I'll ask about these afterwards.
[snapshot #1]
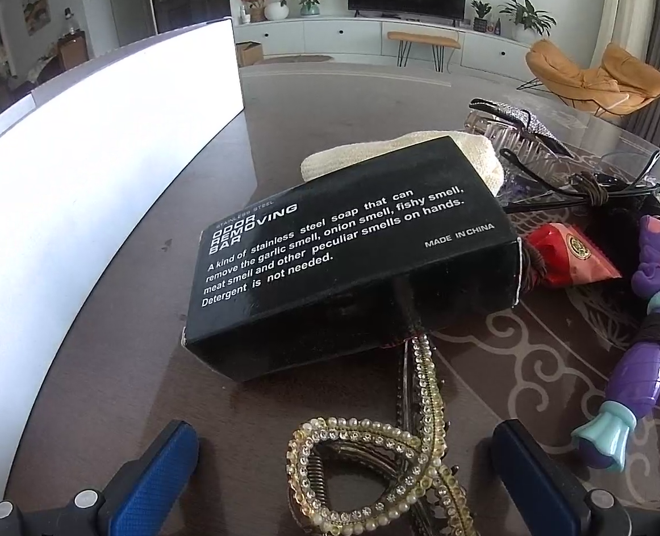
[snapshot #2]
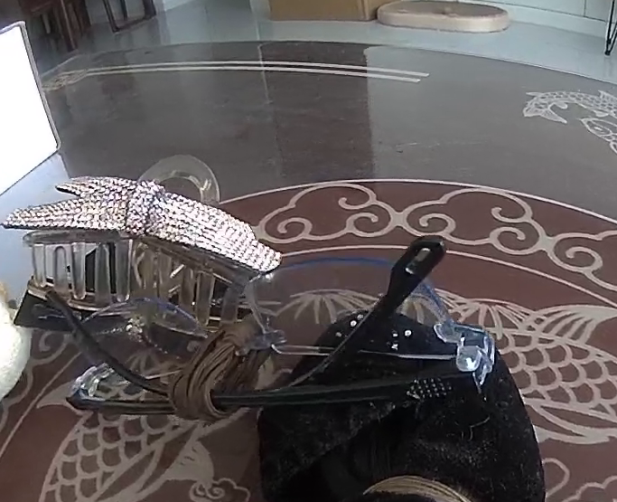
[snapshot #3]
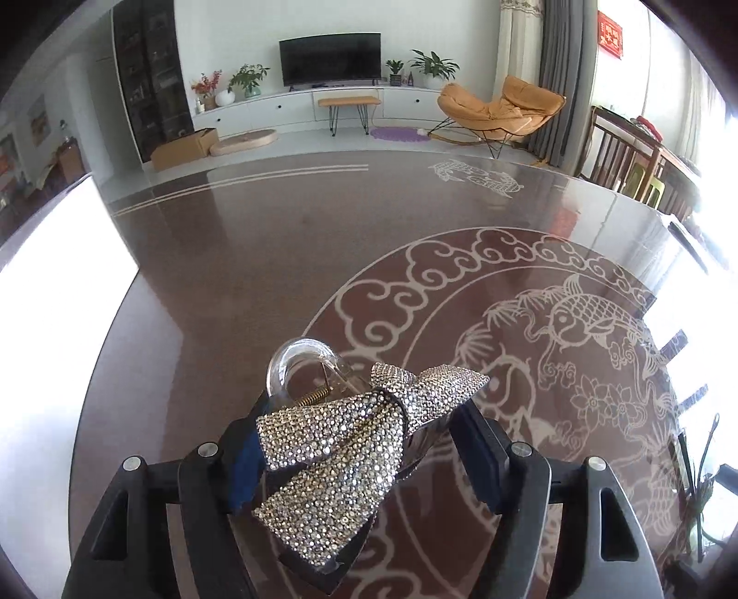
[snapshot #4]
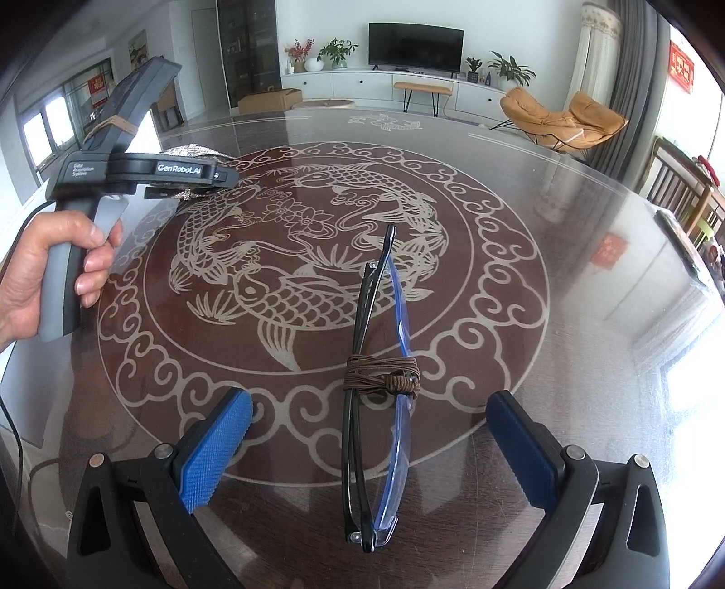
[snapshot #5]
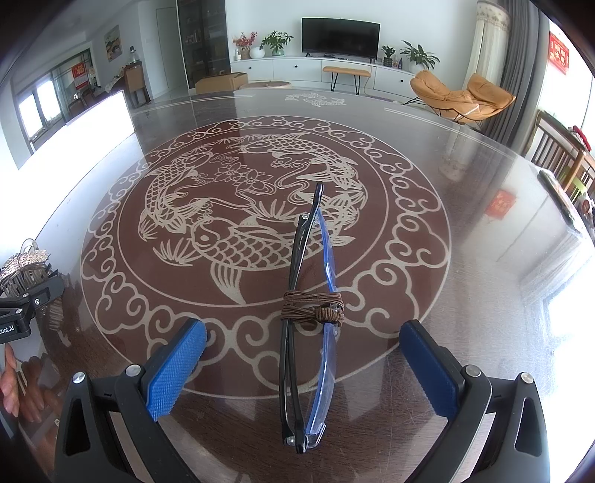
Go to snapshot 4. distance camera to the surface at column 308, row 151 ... 0.275 meters.
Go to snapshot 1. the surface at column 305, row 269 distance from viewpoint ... 0.099 meters.
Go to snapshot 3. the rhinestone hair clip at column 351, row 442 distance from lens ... 0.065 meters.
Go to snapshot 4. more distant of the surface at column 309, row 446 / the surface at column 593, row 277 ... The surface at column 593, row 277.
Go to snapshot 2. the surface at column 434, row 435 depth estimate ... 0.101 meters.
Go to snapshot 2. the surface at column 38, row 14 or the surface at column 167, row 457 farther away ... The surface at column 38, row 14.
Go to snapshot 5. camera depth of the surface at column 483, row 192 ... 0.195 meters.
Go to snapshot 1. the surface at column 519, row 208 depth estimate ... 0.185 meters.
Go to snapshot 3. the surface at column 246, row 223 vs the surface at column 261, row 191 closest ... The surface at column 246, row 223.
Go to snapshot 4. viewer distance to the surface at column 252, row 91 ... 2.263 meters.
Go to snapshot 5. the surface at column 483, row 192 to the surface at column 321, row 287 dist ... 0.228 meters.
